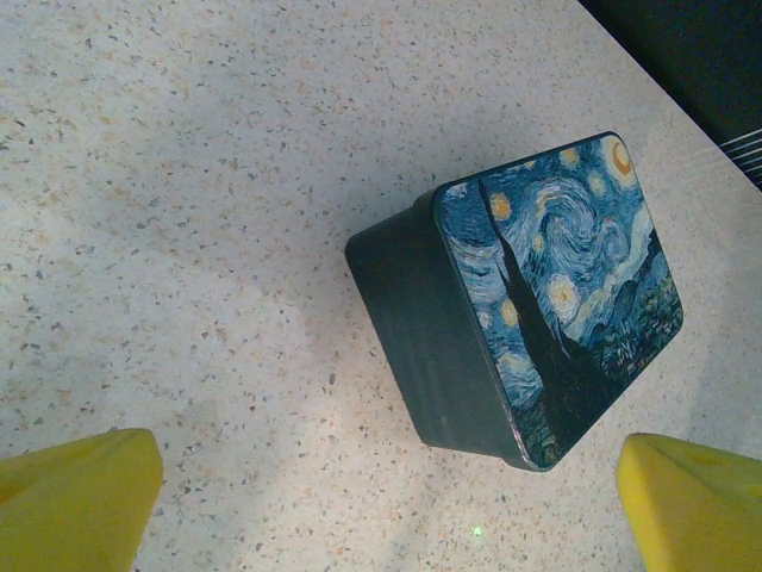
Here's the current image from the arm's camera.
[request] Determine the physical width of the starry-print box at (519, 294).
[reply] 126mm
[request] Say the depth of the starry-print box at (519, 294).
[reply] 203mm
